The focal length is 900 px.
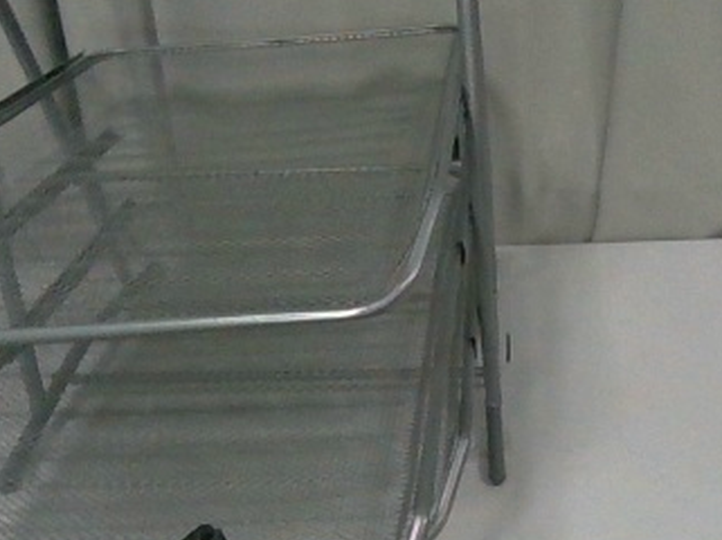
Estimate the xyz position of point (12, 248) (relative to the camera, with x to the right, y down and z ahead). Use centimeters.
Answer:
(-16.2, -0.9, 44.8)

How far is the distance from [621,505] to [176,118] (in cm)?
42.4

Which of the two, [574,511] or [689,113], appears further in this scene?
[689,113]

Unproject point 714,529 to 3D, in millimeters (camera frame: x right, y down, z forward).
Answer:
(185, 136, 443)

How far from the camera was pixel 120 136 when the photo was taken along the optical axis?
0.668 m

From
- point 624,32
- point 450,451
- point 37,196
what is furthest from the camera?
point 624,32

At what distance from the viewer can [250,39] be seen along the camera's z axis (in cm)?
66.2

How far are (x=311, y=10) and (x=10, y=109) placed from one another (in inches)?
8.23

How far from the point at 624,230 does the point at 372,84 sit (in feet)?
0.788

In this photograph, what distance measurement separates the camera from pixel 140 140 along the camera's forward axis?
26.64 inches

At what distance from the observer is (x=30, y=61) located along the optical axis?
0.626 meters

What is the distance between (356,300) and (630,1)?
38.5cm

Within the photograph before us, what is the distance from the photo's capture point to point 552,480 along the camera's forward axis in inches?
19.35

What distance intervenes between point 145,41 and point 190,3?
0.148 ft

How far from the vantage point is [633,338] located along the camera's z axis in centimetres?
60.5

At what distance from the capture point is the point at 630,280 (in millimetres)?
678

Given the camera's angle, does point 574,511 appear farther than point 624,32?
No

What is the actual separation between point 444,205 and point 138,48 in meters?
0.364

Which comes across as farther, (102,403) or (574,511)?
(102,403)

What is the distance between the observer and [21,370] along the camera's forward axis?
1.894ft

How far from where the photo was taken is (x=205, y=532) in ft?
0.326

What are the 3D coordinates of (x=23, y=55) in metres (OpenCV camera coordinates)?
(-0.214, -0.137, 0.617)

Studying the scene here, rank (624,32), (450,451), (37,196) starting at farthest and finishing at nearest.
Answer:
1. (624,32)
2. (37,196)
3. (450,451)
